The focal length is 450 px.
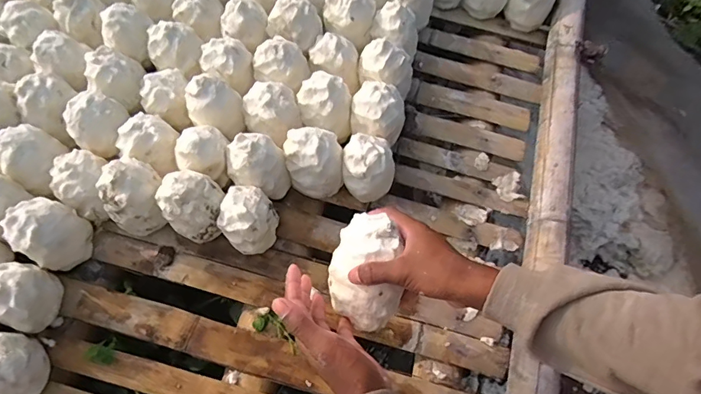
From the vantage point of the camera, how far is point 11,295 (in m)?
0.509

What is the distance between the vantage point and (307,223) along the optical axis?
69.7 cm

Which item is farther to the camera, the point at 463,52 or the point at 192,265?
the point at 463,52

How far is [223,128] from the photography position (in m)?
0.667

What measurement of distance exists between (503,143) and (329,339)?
561mm

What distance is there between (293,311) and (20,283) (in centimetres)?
38.9

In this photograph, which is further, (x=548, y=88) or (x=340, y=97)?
(x=548, y=88)

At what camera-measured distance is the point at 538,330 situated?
1.338 feet

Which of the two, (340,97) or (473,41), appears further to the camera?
(473,41)

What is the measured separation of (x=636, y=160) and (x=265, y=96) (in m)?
1.158

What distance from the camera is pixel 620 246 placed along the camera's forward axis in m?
1.348

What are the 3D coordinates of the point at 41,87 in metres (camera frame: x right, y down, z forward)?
(-0.445, -0.157, 0.617)

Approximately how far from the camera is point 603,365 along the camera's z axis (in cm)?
39.0

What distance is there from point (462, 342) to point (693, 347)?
1.124 feet

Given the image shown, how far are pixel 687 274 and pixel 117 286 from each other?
1.543m

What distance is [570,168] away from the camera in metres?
0.724

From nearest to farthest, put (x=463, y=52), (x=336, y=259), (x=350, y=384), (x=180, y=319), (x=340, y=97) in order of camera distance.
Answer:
(x=350, y=384) → (x=336, y=259) → (x=180, y=319) → (x=340, y=97) → (x=463, y=52)

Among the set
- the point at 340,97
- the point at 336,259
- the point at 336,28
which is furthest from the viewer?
the point at 336,28

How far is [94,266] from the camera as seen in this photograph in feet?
2.101

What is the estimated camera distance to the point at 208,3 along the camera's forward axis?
0.729m

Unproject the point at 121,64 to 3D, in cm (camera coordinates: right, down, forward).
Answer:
(-33.9, -19.5, 64.9)

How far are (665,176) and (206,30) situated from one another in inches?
50.57

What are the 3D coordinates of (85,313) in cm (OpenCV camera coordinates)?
(-37.8, 16.6, 59.7)
